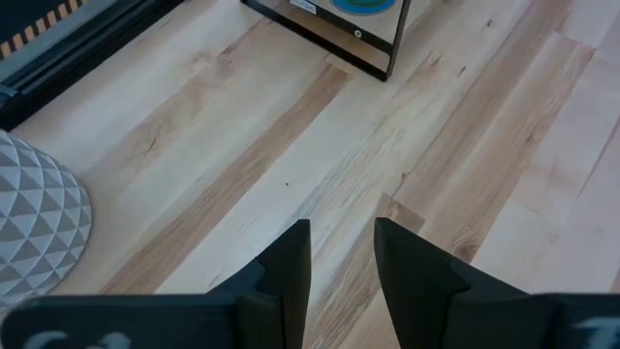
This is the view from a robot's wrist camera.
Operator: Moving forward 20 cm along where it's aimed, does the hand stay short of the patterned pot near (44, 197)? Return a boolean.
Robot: false
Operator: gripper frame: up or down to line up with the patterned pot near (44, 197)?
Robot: down
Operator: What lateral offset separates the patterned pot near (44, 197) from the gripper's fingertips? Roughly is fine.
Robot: left 0.20 m
